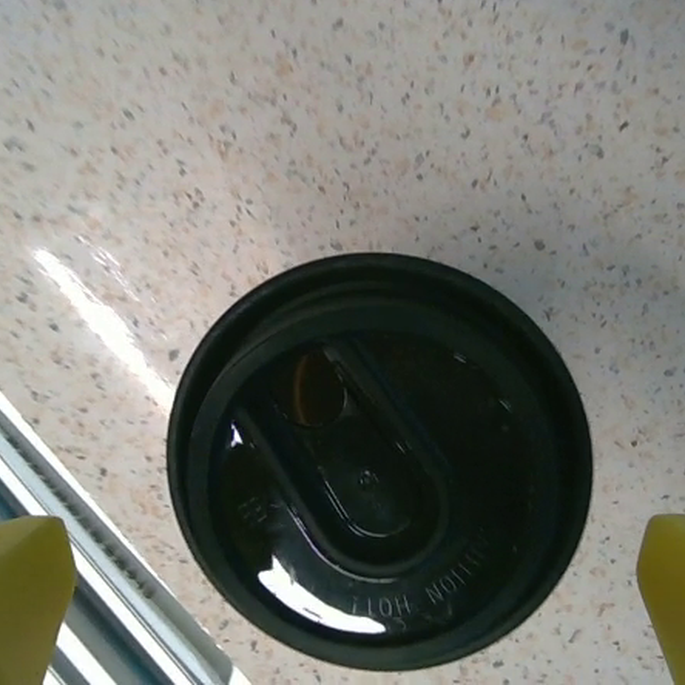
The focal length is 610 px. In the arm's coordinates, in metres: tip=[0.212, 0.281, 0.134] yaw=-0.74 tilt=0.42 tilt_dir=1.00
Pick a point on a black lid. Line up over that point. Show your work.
Black lid: at (381, 462)
Spot straight below the gripper: (362, 492)
Error right in the image ≈ 0.004 m
Error up in the image ≈ 0.006 m
Image right, in the arm's axes = (cos(yaw), sin(yaw)) = (cos(-0.74), sin(-0.74)) = (0.738, -0.674)
Image up, in the arm's axes = (-sin(yaw), cos(yaw)) = (0.674, 0.738)
Move = error right · image right + error up · image up = 0.004 · (0.738, -0.674) + 0.006 · (0.674, 0.738) = (0.007, 0.002) m
New position = tip + move = (0.212, 0.281) + (0.007, 0.002) = (0.219, 0.283) m
Length of the move = √(0.007² + 0.002²) = 0.007 m
Lined up before the move (within 0.02 m)? 0.007 < 0.02, so yes
